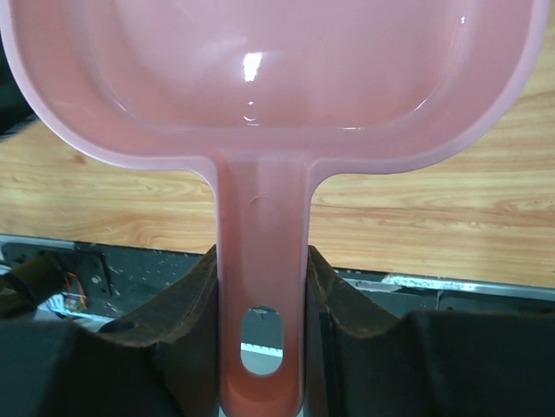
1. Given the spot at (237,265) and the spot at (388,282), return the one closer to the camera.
The spot at (237,265)
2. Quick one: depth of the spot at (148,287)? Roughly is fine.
50 centimeters
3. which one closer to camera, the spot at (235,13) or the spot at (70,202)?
The spot at (235,13)
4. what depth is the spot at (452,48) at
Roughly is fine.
11 centimeters
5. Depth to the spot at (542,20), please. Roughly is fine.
9 centimeters
